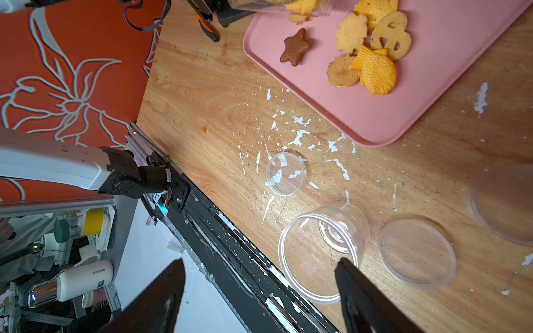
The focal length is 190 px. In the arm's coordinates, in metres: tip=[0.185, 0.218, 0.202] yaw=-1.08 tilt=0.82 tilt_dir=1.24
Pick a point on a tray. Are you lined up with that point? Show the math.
Tray: pixel (454, 29)
Spot straight below the gripper: (346, 217)
Gap right in the image ≈ 0.113 m
Gap up in the image ≈ 0.191 m
Image right, in the arm's axes = (cos(yaw), sin(yaw)) = (cos(-1.08), sin(-1.08)) = (0.471, -0.882)
Image up, in the arm's axes = (-sin(yaw), cos(yaw)) = (0.882, 0.471)
Move = gap right × image right + gap up × image up = 0.113 × (0.471, -0.882) + 0.191 × (0.882, 0.471) = (0.222, -0.010) m
Goal = tip + move = (0.185, 0.218) + (0.222, -0.010) = (0.407, 0.208) m
Distance to move = √(0.222² + (-0.010)²) = 0.222 m
Lined up (within 0.02 m)? 0.222 ≥ 0.02, so no
